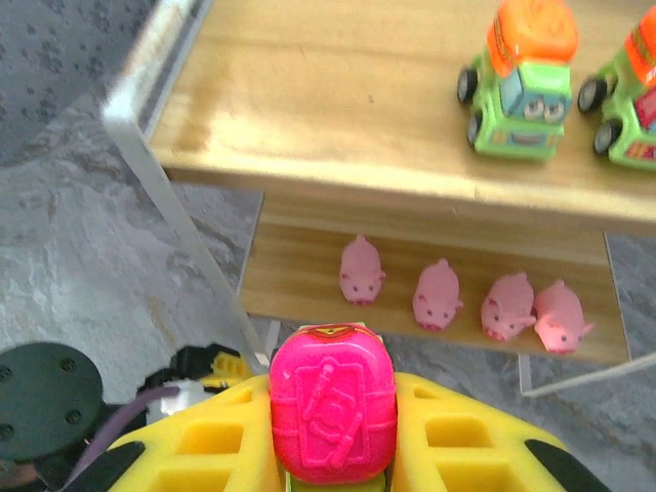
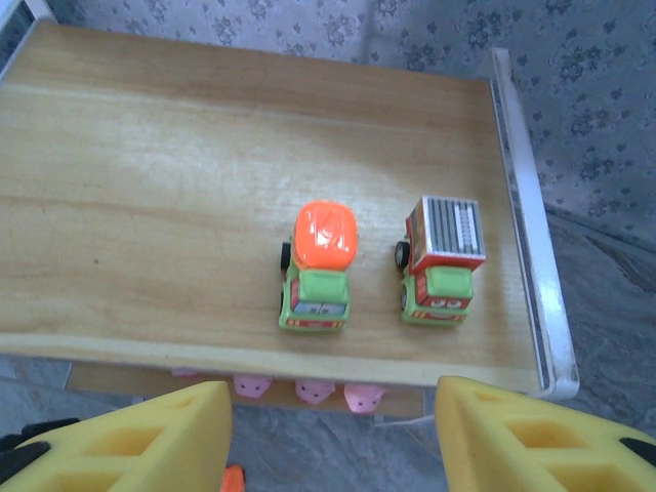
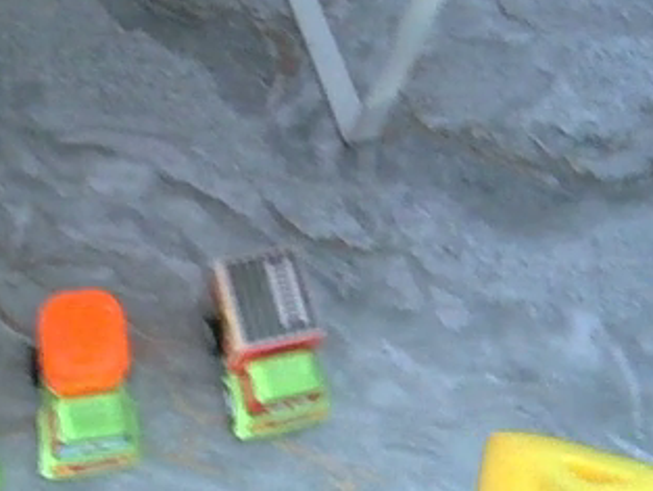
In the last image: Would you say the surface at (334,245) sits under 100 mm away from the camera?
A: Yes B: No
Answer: B: No
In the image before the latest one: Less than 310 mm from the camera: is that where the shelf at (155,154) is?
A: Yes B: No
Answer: A: Yes
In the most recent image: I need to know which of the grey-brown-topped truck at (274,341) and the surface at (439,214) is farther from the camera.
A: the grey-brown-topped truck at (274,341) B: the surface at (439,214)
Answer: B: the surface at (439,214)
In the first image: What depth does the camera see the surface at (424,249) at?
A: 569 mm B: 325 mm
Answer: B: 325 mm
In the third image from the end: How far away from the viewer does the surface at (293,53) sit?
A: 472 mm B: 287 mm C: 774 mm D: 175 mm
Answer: D: 175 mm
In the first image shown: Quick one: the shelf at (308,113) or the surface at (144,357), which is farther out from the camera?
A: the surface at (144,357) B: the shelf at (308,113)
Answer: A: the surface at (144,357)
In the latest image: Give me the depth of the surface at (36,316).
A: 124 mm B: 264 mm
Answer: B: 264 mm
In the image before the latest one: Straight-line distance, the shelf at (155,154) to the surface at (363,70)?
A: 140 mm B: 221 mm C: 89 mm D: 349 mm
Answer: A: 140 mm
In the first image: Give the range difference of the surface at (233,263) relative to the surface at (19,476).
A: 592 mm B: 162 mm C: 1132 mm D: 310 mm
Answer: D: 310 mm
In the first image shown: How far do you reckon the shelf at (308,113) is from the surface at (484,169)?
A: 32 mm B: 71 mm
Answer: B: 71 mm
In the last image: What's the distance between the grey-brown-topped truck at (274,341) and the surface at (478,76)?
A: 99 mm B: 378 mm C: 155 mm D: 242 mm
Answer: C: 155 mm
